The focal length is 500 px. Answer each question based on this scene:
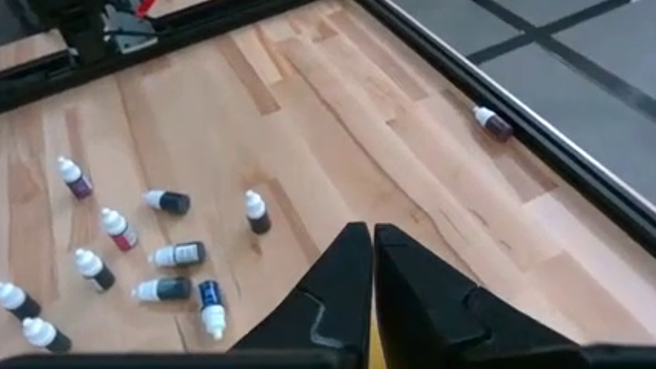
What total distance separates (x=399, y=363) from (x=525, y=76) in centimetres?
198.2

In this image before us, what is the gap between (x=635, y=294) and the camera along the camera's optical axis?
37.8 cm

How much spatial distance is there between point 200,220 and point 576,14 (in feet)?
7.05

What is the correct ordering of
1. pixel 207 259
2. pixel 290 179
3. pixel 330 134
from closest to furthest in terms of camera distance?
pixel 207 259 → pixel 290 179 → pixel 330 134

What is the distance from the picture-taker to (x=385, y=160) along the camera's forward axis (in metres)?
0.50

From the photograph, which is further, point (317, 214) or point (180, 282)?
point (317, 214)

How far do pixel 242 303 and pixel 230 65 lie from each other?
13.77 inches

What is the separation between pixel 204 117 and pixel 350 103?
0.17 metres

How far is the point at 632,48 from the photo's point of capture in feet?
6.27

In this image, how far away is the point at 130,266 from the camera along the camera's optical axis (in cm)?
45.5

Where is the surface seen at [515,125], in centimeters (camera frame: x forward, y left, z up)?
(49.7, -18.7, 5.9)

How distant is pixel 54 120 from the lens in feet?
2.02

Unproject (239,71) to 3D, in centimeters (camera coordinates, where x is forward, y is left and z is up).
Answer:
(63.6, 11.3, 14.5)

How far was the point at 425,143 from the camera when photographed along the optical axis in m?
0.51

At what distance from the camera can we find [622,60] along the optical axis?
1.87 m

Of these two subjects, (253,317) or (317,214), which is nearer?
(253,317)

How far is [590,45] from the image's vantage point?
6.394 feet

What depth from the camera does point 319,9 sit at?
71.6 cm

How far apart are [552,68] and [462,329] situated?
2057 mm

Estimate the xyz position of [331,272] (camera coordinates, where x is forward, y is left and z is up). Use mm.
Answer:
(82, -1, -14)

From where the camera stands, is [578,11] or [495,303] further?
[578,11]

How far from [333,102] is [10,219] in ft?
1.18

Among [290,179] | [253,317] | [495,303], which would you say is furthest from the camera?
[290,179]
